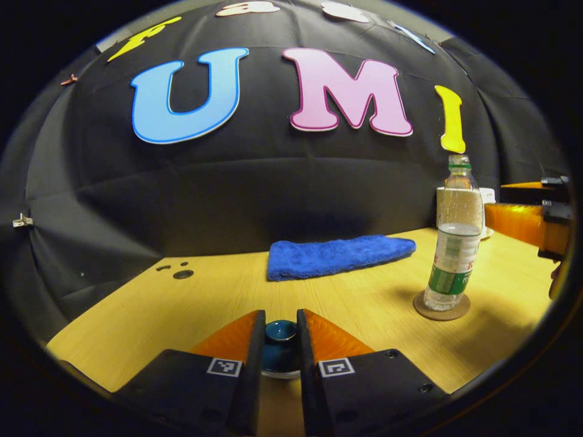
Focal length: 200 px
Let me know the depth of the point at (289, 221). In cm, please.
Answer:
Looks like 51.5 centimeters.
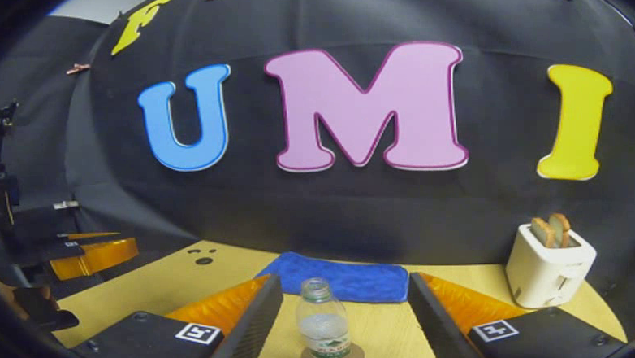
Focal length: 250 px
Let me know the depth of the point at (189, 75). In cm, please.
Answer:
Looks like 51.4 centimeters.
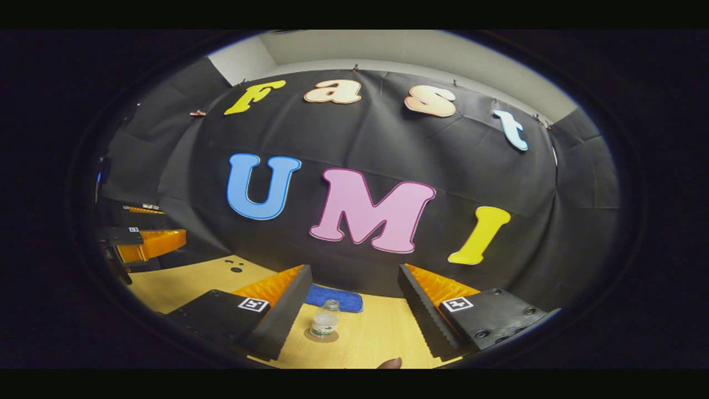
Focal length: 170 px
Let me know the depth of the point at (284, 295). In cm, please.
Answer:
Looks like 8.6 centimeters.
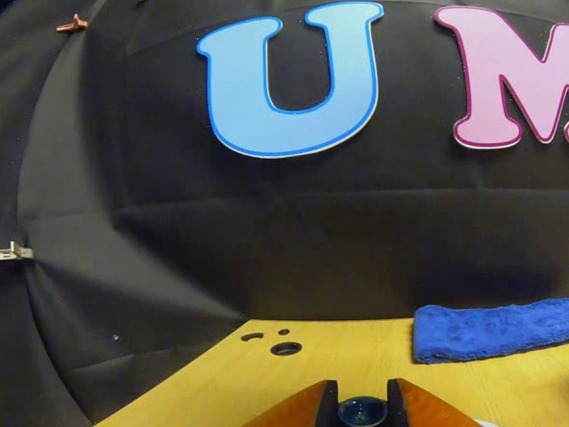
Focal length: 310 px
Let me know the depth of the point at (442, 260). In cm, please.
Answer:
Looks like 47.5 centimeters.
